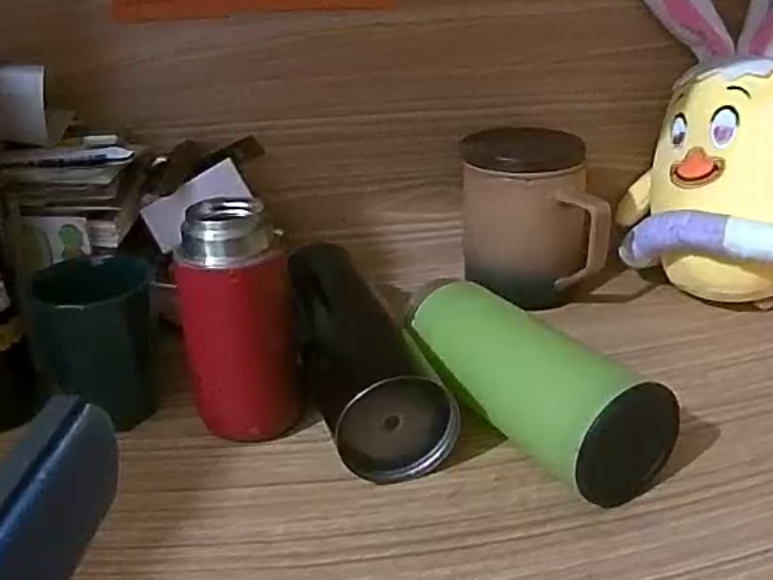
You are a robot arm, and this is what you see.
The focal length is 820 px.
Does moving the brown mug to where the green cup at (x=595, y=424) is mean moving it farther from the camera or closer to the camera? closer
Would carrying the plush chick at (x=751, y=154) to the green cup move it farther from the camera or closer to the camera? closer
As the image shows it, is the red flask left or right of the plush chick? left
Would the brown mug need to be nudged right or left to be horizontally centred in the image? left
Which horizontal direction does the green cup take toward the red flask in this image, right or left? left
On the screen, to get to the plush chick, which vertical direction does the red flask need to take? up
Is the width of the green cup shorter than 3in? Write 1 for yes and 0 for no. 1
